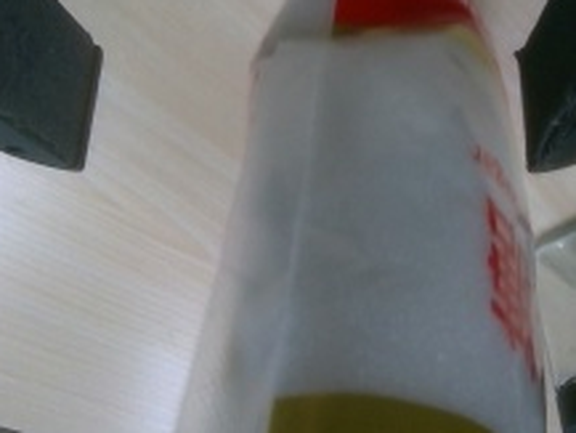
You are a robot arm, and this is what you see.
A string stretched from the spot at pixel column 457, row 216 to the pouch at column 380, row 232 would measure thirteen millimetres.
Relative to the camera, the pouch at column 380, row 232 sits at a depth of seventy-four millimetres.
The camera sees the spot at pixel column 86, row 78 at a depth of ninety-nine millimetres.
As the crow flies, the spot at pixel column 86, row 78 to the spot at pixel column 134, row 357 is three hundred five millimetres.
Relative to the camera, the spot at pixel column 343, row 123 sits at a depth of eighty-five millimetres.
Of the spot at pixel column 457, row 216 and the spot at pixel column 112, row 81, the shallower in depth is the spot at pixel column 457, row 216.
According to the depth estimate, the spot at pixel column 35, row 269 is three hundred one millimetres from the camera.
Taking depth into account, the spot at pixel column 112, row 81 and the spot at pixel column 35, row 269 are one hundred thirty-nine millimetres apart.
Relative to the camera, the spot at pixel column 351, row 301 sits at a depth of sixty-eight millimetres.
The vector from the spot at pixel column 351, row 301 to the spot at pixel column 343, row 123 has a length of twenty-nine millimetres.
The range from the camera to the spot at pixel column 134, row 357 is three hundred seventy-seven millimetres.
